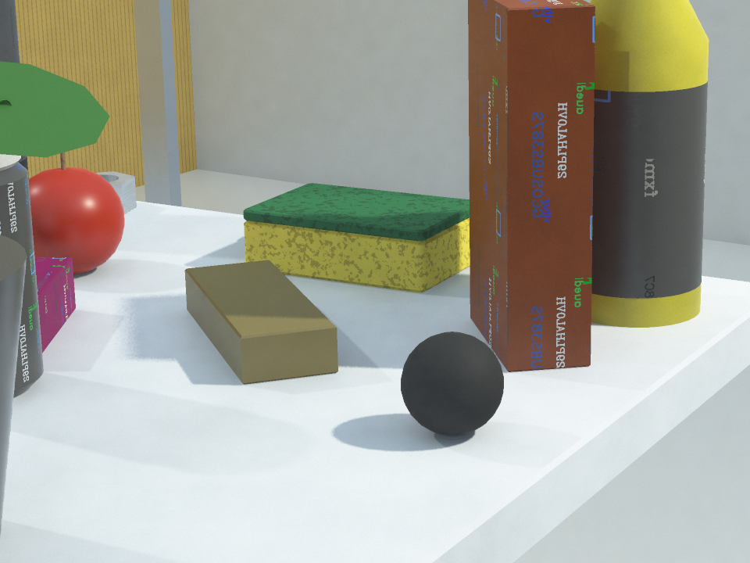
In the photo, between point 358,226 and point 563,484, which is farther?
point 358,226

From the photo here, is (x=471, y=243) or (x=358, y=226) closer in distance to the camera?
(x=471, y=243)

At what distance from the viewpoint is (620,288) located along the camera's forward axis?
2.822 ft

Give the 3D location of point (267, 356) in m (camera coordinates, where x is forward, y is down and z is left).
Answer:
(0.795, 0.034, 0.049)

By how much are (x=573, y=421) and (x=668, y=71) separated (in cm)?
18.9

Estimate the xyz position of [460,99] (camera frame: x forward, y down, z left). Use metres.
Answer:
(4.760, -0.492, -0.232)

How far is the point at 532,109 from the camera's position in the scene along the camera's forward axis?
77.1 cm

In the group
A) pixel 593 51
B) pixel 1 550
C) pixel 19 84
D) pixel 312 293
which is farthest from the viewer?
pixel 312 293

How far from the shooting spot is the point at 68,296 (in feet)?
2.943

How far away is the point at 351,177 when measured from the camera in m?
5.034

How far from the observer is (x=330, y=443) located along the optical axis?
724 millimetres

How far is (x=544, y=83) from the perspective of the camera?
0.769 meters

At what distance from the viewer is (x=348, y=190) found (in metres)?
1.009

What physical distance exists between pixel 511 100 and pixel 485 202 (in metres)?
0.073

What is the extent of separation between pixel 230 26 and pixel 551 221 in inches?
175.39

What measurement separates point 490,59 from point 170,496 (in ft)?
0.843

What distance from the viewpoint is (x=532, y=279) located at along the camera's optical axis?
79.3cm
